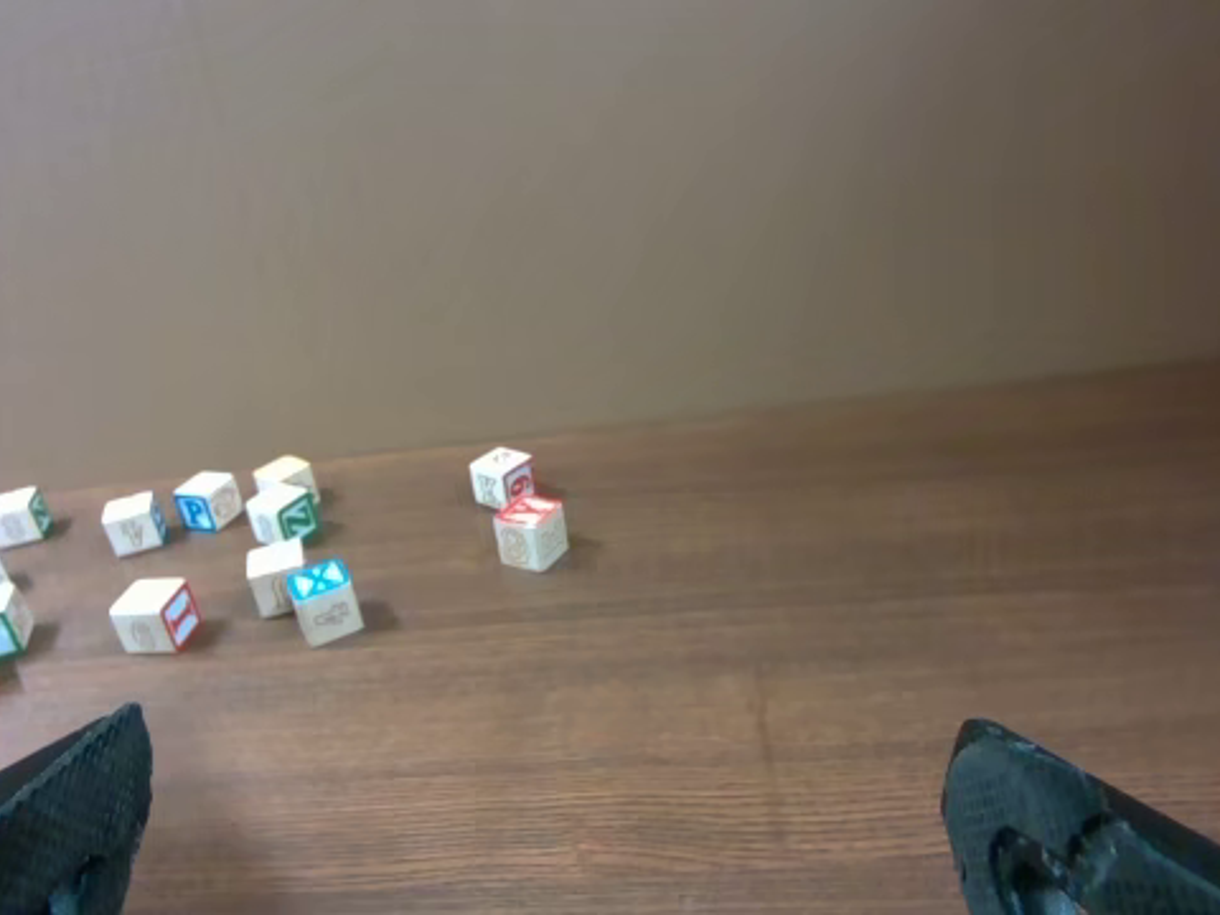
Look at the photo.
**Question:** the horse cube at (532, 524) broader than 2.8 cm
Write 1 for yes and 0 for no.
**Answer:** 1

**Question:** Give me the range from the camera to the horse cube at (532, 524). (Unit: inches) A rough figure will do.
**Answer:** 18

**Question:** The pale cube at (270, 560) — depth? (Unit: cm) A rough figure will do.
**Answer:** 46

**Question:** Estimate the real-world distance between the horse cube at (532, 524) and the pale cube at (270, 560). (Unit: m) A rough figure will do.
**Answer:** 0.15

